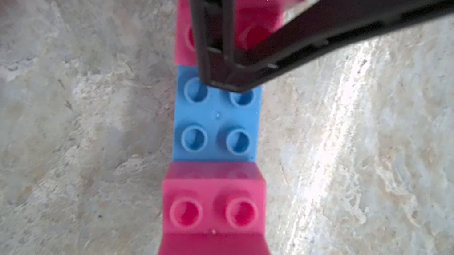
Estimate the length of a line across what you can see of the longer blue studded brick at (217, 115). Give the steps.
Actual size ≈ 3.0 cm
Edges: (175, 113), (259, 118)
Size in the image = √((259 − 175)² + (118 − 113)²) = 84 px
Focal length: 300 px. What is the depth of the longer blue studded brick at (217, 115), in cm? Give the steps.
Depth = focal length × actual size ÷ size in the image = 300 × 3.0 ÷ 84 = 10.7 cm
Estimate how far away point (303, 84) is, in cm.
14.9
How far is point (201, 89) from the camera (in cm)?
10.6
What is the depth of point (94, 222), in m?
0.149
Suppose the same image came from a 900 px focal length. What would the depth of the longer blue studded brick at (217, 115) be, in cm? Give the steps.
Depth = focal length × actual size ÷ size in the image = 900 × 3.0 ÷ 84 = 32.1 cm
